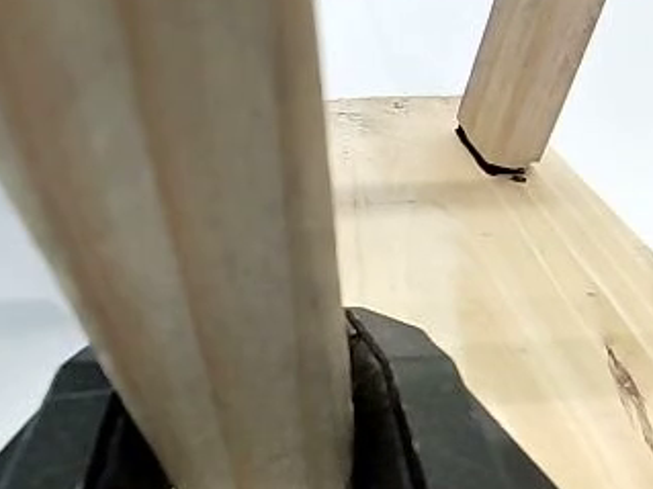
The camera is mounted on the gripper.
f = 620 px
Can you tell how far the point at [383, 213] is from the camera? 24.0 cm
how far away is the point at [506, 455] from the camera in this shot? 6.3 cm
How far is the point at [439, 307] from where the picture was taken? 19.6 cm
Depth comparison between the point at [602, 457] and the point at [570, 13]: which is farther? the point at [570, 13]
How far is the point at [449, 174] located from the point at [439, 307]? 8.8 cm
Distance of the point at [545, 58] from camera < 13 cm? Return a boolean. false
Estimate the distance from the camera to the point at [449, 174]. 26.9 cm
